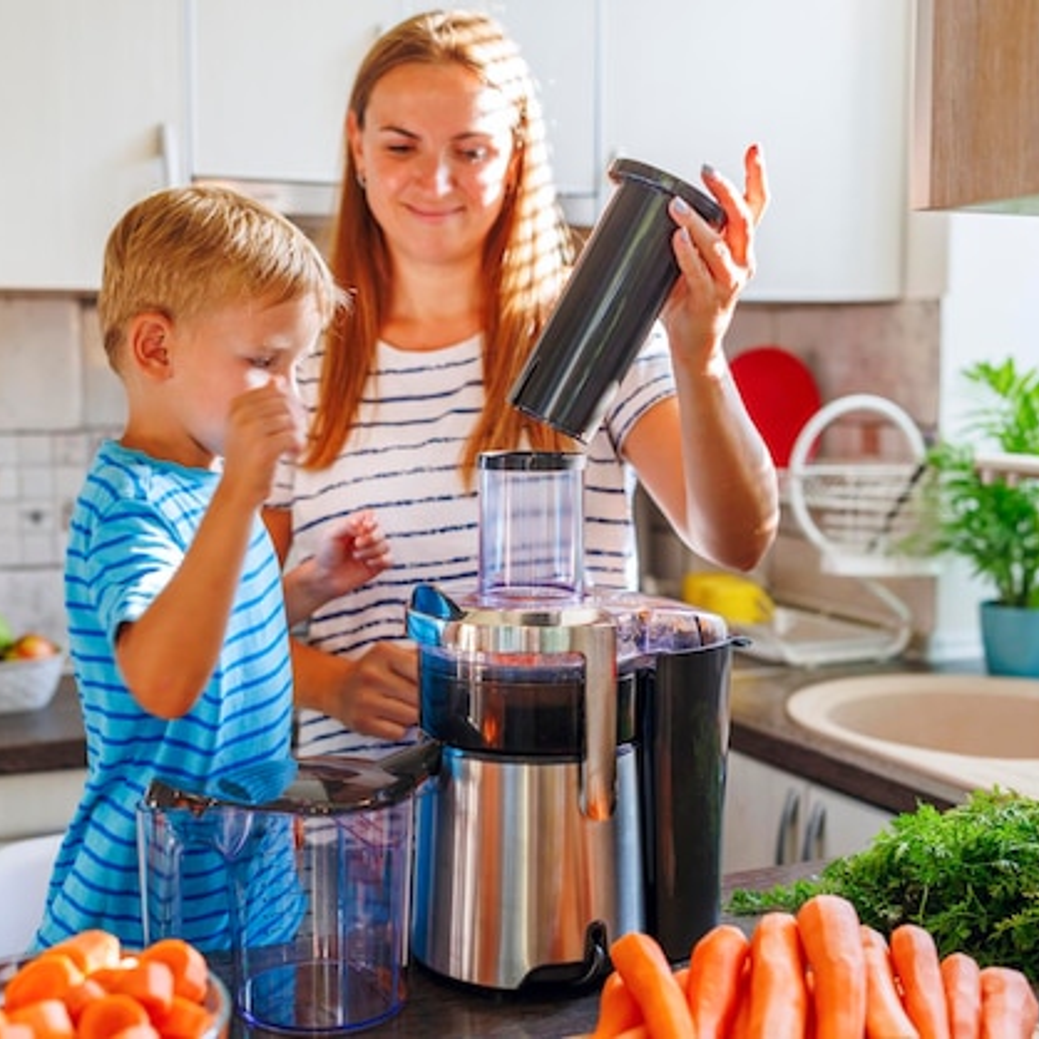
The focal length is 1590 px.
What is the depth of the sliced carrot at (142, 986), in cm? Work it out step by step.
Opposite edges: (123, 972), (169, 1008)
Real size ≈ 2.7 cm
Size in pixels = √((169 − 123)² + (1008 − 972)²) = 58 px
Depth = focal length × real size ÷ size in pixels = 1590 × 2.7 ÷ 58 = 74.0 cm
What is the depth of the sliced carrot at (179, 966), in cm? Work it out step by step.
Opposite edges: (146, 947), (206, 1000)
Real size ≈ 3.9 cm
Size in pixels = √((206 − 146)² + (1000 − 947)²) = 80 px
Depth = focal length × real size ÷ size in pixels = 1590 × 3.9 ÷ 80 = 77.5 cm
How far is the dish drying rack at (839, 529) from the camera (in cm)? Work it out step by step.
Opposite edges: (880, 395), (818, 667)
Real size ≈ 39.9 cm
Size in pixels = √((880 − 818)² + (667 − 395)²) = 279 px
Depth = focal length × real size ÷ size in pixels = 1590 × 39.9 ÷ 279 = 227.4 cm
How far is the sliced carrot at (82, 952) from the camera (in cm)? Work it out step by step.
Opposite edges: (54, 952), (114, 935)
Real size ≈ 3.0 cm
Size in pixels = √((114 − 54)² + (952 − 935)²) = 62 px
Depth = focal length × real size ÷ size in pixels = 1590 × 3.0 ÷ 62 = 76.9 cm
